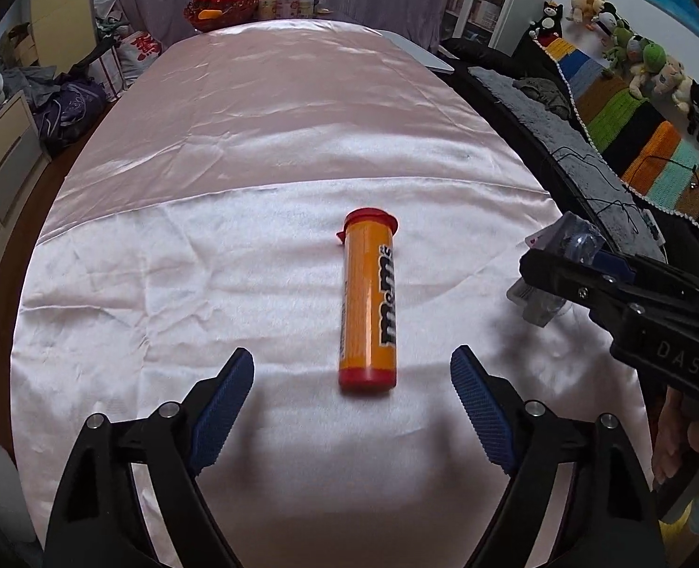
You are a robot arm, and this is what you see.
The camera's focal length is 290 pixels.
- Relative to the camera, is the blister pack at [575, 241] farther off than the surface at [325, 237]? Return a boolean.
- false
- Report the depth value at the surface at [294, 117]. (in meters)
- 0.250 m
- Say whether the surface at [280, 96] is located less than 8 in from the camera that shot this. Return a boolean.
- false
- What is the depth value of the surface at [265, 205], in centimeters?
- 19.0 cm
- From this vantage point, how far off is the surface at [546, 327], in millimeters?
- 172 mm
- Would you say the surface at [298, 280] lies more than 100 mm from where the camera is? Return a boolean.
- true
